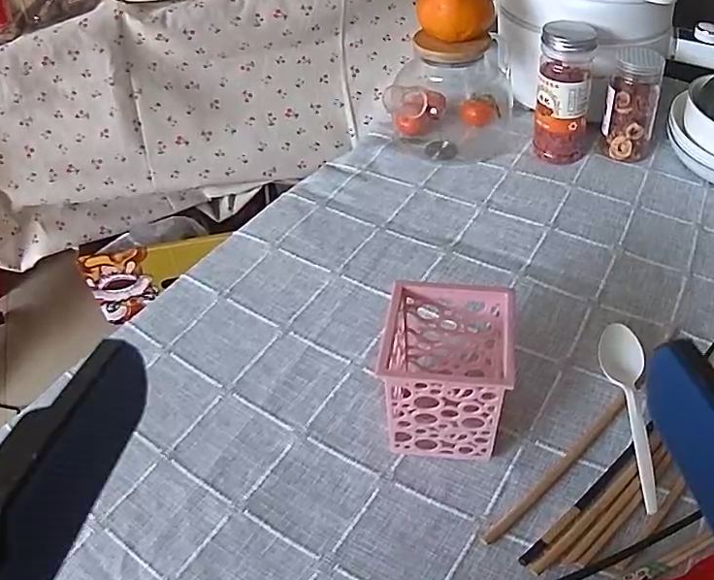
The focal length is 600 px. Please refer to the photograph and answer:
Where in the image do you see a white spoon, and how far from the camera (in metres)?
(630, 402), 0.384 metres

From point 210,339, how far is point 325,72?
0.463 m

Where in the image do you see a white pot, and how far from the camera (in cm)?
[586, 4], 53.4 cm

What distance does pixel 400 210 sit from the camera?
22.56 inches

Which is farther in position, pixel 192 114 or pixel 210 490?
pixel 192 114

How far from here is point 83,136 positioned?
698mm

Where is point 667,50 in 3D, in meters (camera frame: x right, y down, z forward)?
(0.367, -0.269, 0.590)

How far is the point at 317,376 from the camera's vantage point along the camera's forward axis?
0.449m

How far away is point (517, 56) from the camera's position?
633 millimetres

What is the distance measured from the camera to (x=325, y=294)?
1.659ft

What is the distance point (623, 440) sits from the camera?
0.382 meters

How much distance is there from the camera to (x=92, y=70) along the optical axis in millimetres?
654

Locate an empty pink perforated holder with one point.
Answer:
(447, 370)

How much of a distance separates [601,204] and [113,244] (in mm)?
589

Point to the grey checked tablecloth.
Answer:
(470, 246)

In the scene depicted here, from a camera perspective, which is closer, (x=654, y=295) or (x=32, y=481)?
(x=32, y=481)

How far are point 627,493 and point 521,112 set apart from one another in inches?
19.15

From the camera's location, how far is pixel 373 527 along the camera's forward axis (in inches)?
14.30

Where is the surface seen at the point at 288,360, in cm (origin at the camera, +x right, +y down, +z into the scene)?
(-5.3, 5.5, 45.9)

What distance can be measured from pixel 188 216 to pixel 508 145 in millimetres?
462

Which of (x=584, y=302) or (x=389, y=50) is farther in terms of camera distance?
(x=389, y=50)
